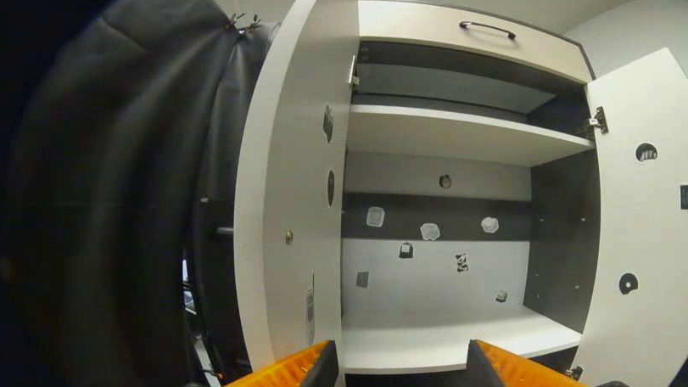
Relative to the camera, is the surface at column 451, row 350 nearer than the surface at column 245, row 323?
Answer:
No.
Check the photo: how much farther is the surface at column 365, row 214 than the surface at column 576, row 288? (in cm)
Answer:
Approximately 29.1 centimetres.
If I'm looking through this camera, how far away is the surface at column 394, row 39? (in cm)
Answer:
Approximately 40.8 centimetres.
Please estimate how far the surface at column 451, row 350 lies from the surface at column 568, row 266. (in cm)
Answer:
Approximately 33.1 centimetres.
At what distance from the camera does the surface at column 568, row 266 appear? (in cm)
Answer:
Approximately 41.1 centimetres.
From the camera, how far is the surface at column 480, row 37? (in cm)
Answer:
Approximately 38.7 centimetres.
